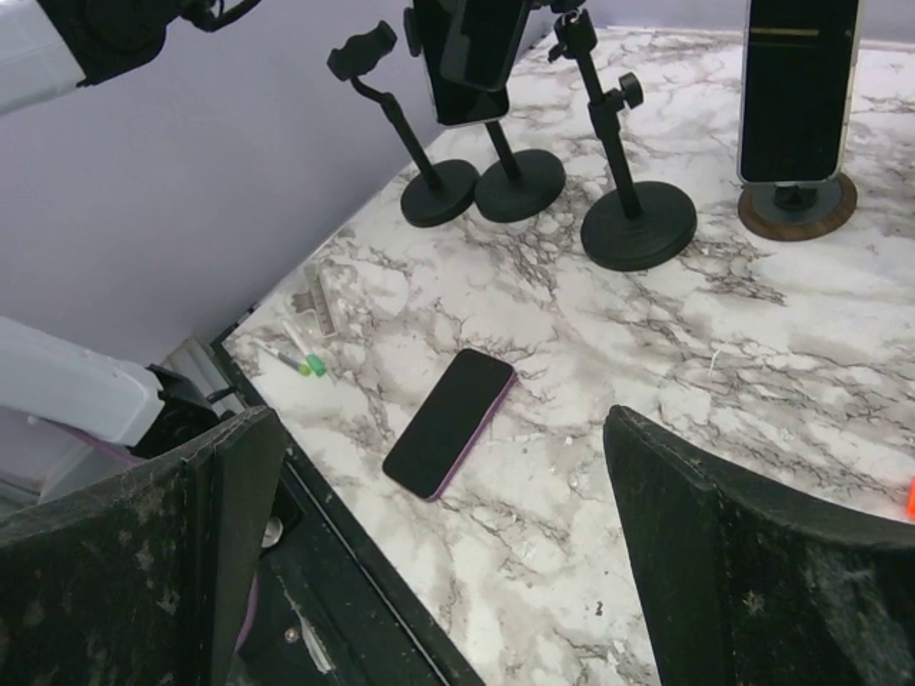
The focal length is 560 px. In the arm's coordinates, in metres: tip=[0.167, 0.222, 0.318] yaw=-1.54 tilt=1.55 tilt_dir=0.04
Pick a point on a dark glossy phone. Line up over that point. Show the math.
Dark glossy phone: at (465, 399)
Where the gripper would land: (635, 643)
Offset right in the picture ~ -0.113 m
Offset up in the picture ~ 0.216 m
Picture right, in the arm's axes = (cos(yaw), sin(yaw)) = (cos(-1.54), sin(-1.54)) = (0.031, -1.000)
Picture up, in the arm's axes = (-sin(yaw), cos(yaw)) = (1.000, 0.031)
Move = offset right * picture right + offset up * picture up = -0.113 * (0.031, -1.000) + 0.216 * (1.000, 0.031) = (0.212, 0.120) m
New position = tip + move = (0.167, 0.222) + (0.212, 0.120) = (0.379, 0.342) m
Distance to move = sqrt(0.212**2 + 0.120**2) = 0.244 m
Already lined up (within 0.02 m)? 0.244 >= 0.02, so no
